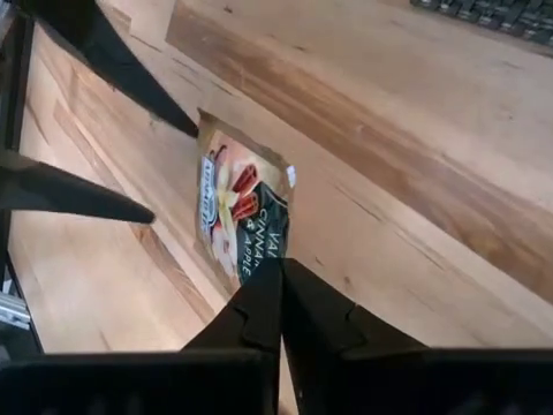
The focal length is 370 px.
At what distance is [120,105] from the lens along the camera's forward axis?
0.723 feet

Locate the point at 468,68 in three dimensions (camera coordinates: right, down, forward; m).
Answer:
(0.047, -0.034, 0.095)

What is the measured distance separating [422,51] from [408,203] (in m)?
0.041

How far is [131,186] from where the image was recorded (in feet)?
0.702

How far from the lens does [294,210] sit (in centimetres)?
13.3

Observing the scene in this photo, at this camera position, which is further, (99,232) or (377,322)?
(99,232)

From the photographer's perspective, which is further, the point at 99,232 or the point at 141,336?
the point at 99,232

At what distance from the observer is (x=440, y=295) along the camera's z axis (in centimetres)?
10.1

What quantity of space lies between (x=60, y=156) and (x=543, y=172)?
0.319 metres

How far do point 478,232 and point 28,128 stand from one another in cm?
41.1

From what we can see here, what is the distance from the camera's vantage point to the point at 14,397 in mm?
33

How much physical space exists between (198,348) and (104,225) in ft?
0.699

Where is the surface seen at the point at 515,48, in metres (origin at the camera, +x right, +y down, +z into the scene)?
(0.054, -0.036, 0.088)

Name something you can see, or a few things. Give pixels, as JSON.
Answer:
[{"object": "sachet", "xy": [242, 217]}]

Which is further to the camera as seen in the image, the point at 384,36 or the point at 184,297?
the point at 184,297

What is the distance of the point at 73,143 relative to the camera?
27.8 cm

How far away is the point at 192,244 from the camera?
17.5cm

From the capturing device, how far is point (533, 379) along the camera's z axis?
3.7 cm
